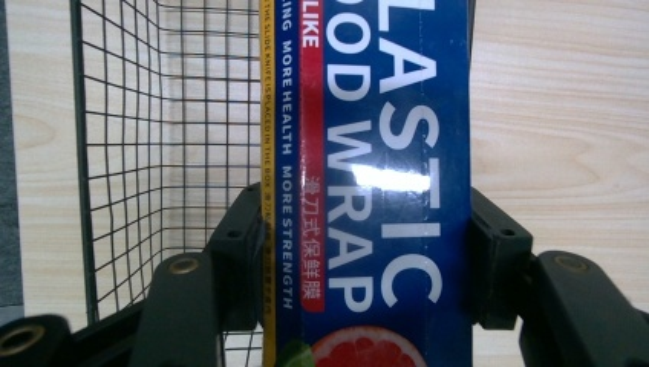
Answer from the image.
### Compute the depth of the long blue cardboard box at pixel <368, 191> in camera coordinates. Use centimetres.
around 7.5 cm

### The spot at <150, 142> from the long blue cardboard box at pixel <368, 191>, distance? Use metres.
around 0.169 m

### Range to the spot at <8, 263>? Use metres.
around 0.880 m

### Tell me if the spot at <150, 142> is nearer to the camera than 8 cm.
no

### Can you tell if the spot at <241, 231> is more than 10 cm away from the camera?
no

